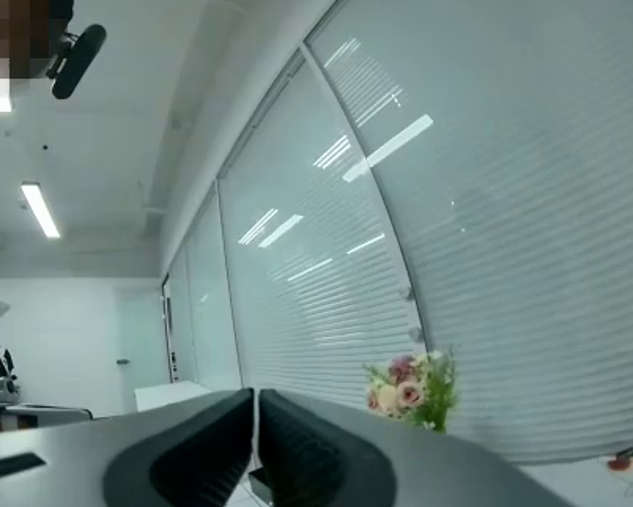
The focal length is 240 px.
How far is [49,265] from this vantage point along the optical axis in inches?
95.98

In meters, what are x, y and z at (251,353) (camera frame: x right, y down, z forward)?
(-0.345, 0.555, 1.203)

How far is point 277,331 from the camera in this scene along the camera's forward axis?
1038 mm

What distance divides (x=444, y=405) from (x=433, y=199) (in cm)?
46.9

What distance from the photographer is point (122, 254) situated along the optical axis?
3.364 meters

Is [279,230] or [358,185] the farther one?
[279,230]

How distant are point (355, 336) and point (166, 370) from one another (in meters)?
3.874

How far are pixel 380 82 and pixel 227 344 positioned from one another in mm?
1581

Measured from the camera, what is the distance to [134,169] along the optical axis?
2.423m

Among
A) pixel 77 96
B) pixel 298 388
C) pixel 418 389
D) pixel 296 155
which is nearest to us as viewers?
pixel 418 389

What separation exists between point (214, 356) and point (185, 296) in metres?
1.035

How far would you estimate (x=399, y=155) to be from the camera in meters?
0.675

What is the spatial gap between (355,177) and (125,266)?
14.247 feet

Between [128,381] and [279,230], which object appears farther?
[128,381]

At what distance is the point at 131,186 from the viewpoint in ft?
8.704

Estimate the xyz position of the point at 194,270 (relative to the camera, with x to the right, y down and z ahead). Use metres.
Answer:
(-1.151, 0.150, 2.045)

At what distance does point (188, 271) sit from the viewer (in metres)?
2.205

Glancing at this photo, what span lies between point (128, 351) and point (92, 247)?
2.017 m

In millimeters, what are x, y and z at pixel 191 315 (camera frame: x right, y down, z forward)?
(-1234, 625, 2090)

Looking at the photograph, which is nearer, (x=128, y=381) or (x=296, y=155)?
(x=296, y=155)

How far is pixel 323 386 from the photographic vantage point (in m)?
0.818

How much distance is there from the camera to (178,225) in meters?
2.513

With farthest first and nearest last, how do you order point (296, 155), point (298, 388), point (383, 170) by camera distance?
point (296, 155) → point (298, 388) → point (383, 170)
